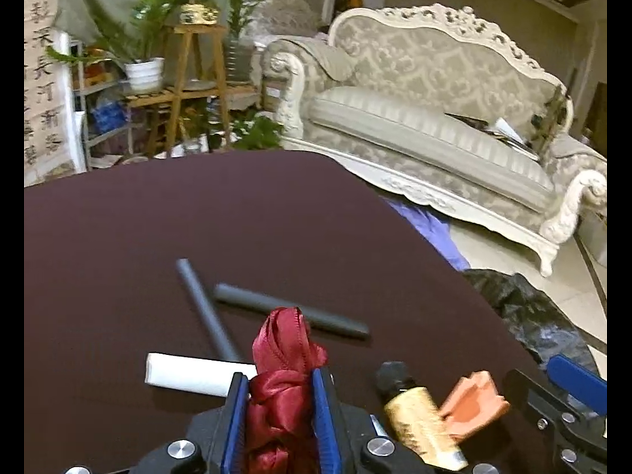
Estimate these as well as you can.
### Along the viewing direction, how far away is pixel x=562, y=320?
0.383 m

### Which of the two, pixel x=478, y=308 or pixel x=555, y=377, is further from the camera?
Pixel x=478, y=308

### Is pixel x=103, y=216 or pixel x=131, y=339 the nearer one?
Pixel x=131, y=339

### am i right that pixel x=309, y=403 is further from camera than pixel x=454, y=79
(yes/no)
No

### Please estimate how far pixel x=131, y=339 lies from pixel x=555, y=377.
0.254 m

